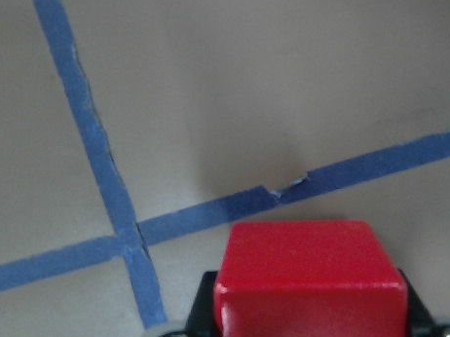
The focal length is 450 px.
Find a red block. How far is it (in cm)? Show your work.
Position in the image: (310, 291)
Endpoints: (214, 292), (405, 292)
Size in the image = 405 − 214 = 191 px
Physical size ≈ 4.9 cm
Distance from the camera = focal length × physical size / size in the image = 450 × 4.9 / 191 = 11.5 cm
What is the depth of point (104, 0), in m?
0.159
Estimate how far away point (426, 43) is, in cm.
15.9
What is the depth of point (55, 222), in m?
0.170
